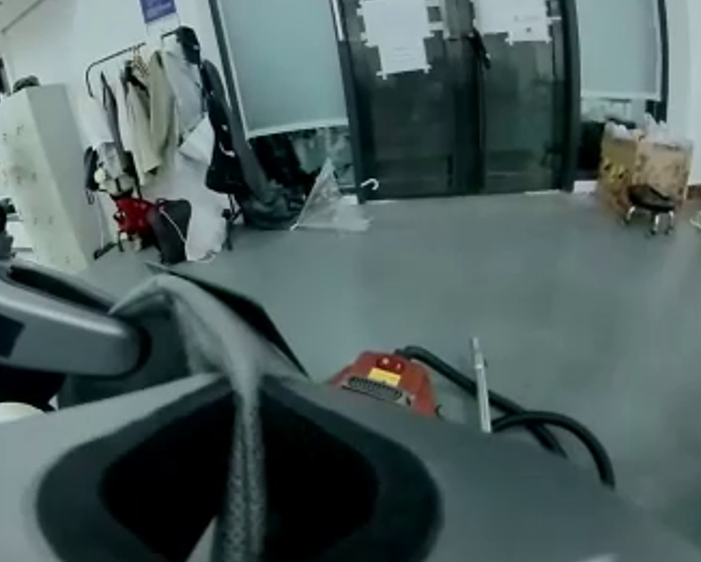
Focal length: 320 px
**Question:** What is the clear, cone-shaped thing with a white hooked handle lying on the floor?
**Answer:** It's a transparent umbrella.

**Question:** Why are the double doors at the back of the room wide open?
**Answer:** They're actually closed.

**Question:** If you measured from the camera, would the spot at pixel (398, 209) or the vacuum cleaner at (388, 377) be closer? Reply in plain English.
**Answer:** Of the spot at pixel (398, 209) and the vacuum cleaner at (388, 377), nearest the camera position is the vacuum cleaner at (388, 377).

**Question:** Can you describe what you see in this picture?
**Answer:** Past some large grey and black parts close to the camera, I see a room with a grey floor, dark double doors, a rack of hanging clothes, a cardboard box and a red machine with a black hose.

